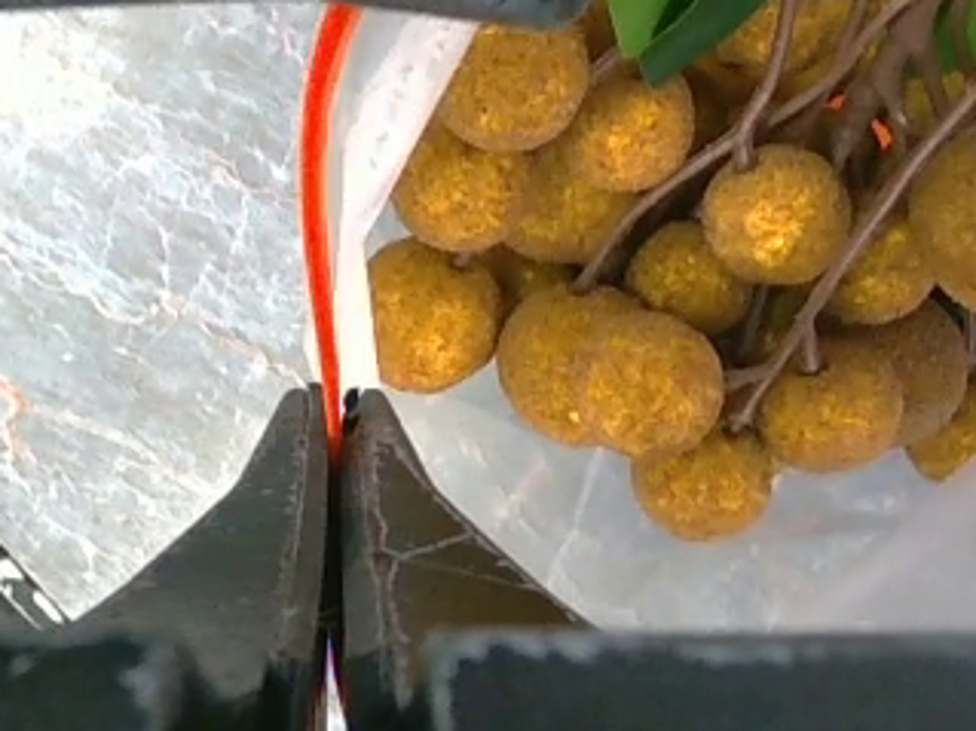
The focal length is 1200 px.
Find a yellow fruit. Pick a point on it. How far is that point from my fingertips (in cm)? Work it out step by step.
Where the fingertips would meet: pixel (336, 405), depth ≈ 14.9 cm
Yellow fruit: pixel (435, 310), depth ≈ 18.7 cm
Ahead = object depth − fingertip depth = 18.7 − 14.9 = 3.8 cm
Right of the fingertips ≈ 1.5 cm
Down from the fingertips ≈ -1.0 cm
Total distance = √(ahead² + right² + down²) = √(3.8² + 1.5² + (-1.0)²) = 4.2 cm
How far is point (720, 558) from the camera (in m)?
0.356
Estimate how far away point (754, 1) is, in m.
0.154
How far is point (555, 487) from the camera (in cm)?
35.9
